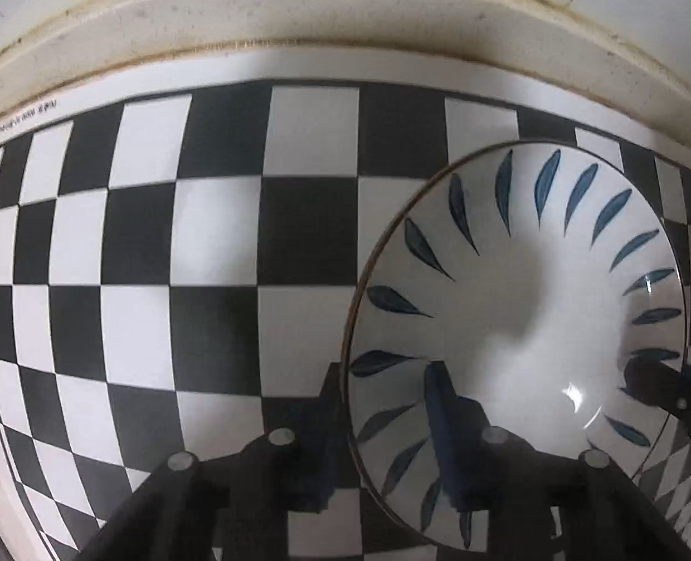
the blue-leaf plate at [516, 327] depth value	6 in
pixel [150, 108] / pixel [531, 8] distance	9 in
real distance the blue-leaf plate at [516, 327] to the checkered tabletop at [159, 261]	7 in
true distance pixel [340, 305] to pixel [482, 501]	4 in
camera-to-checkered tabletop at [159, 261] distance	6 in
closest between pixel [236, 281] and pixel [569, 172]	Pixel [569, 172]
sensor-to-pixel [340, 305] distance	6 in
